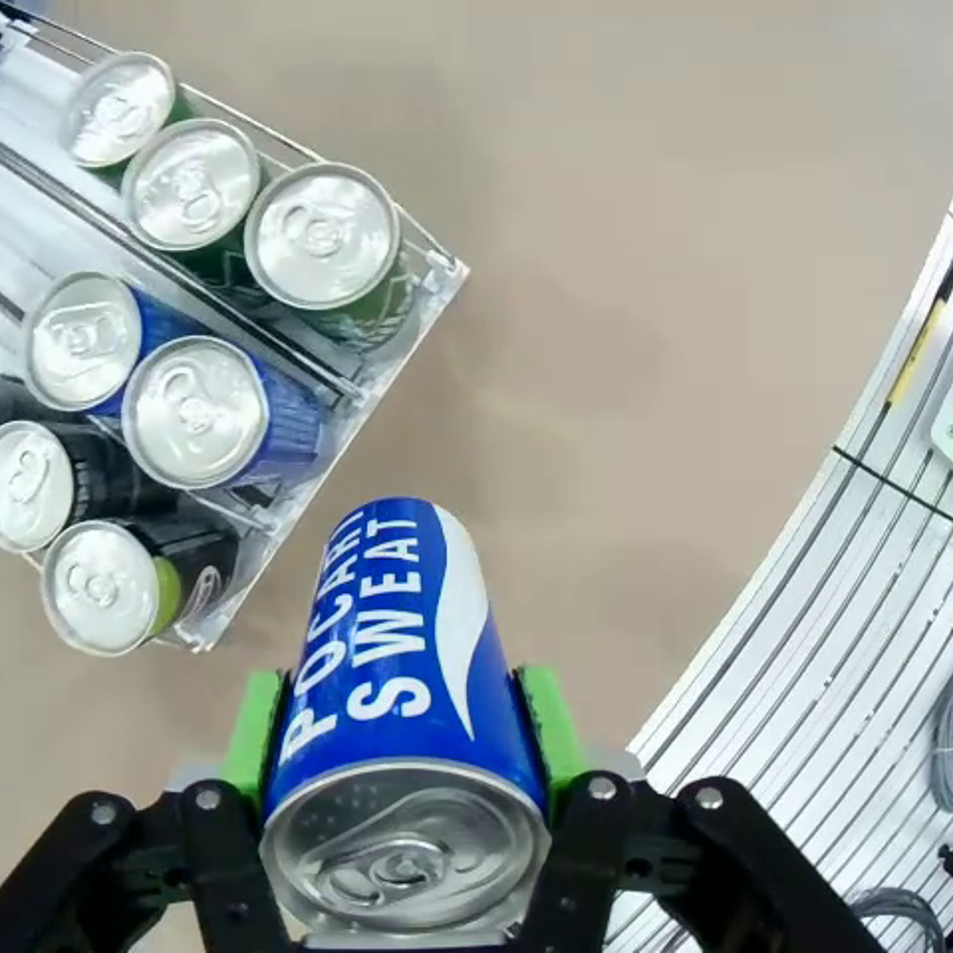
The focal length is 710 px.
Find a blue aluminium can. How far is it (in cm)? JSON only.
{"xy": [406, 793], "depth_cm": 9.9}
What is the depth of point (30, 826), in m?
0.396
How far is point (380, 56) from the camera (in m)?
0.365
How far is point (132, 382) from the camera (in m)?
0.231
